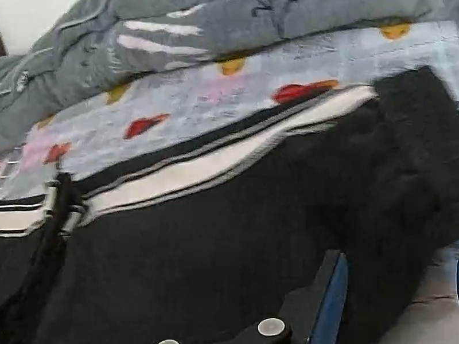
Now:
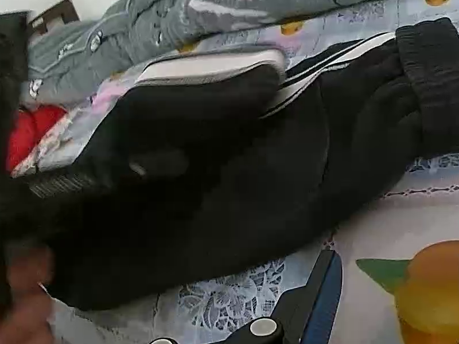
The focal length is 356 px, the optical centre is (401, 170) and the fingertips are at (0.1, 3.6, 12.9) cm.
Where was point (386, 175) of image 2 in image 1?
[404, 283]
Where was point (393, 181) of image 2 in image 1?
[412, 289]
